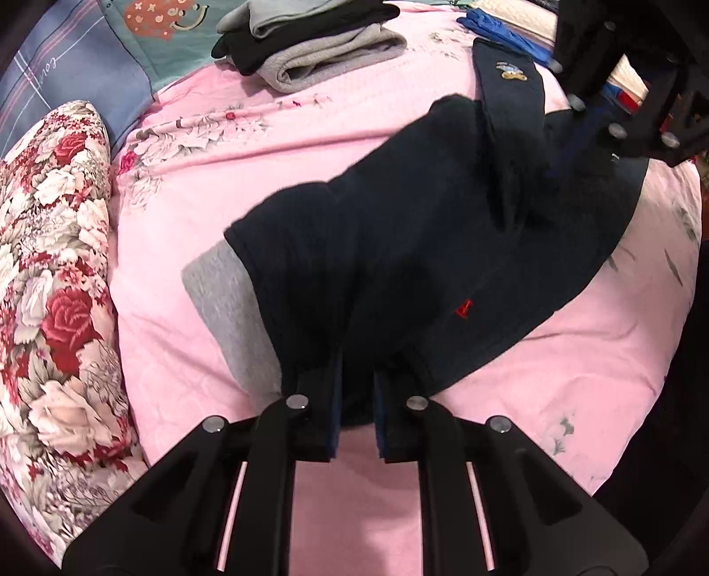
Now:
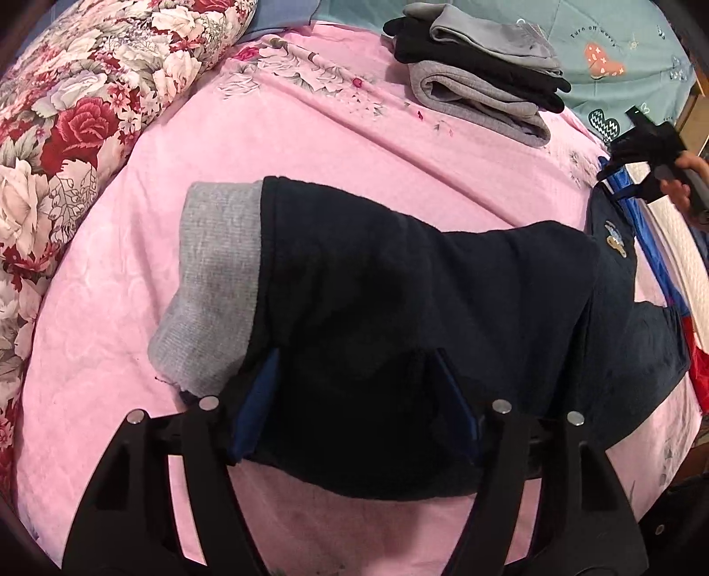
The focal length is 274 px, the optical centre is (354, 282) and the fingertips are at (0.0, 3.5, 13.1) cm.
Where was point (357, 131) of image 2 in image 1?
[262, 153]
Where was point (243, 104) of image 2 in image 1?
[163, 201]
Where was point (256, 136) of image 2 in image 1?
[193, 217]
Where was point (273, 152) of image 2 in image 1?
[215, 217]
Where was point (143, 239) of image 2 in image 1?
[182, 352]
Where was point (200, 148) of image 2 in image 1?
[160, 260]
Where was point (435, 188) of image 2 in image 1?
[349, 149]
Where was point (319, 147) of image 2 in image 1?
[245, 187]
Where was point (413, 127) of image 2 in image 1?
[299, 117]
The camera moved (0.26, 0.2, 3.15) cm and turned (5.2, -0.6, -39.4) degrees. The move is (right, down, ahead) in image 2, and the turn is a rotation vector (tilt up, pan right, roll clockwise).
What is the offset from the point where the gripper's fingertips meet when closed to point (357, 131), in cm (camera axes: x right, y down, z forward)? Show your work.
In image 1: (262, 153)
Lens distortion: too large to triangulate
Estimated depth ≈ 23.2 cm
Right of the camera ≈ 0.3 cm
Down from the camera ≈ -14.3 cm
From the fingertips = (right, down, depth) - fingertips = (0.3, -14.3, 23.2) - (0.0, 3.5, 13.1) = (0.3, -17.8, 10.1) cm
If I closed now, would that point be between the fingertips? no
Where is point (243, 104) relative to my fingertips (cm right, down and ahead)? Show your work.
In image 1: (163, 201)
Lens distortion: too large to triangulate
Estimated depth ≈ 22.5 cm
Right of the camera ≈ -11.6 cm
Down from the camera ≈ -18.6 cm
From the fingertips = (right, down, depth) - fingertips = (-11.6, -18.6, 22.5) - (0.0, 3.5, 13.1) = (-11.6, -22.1, 9.4) cm
If I closed now, would that point be between the fingertips? no
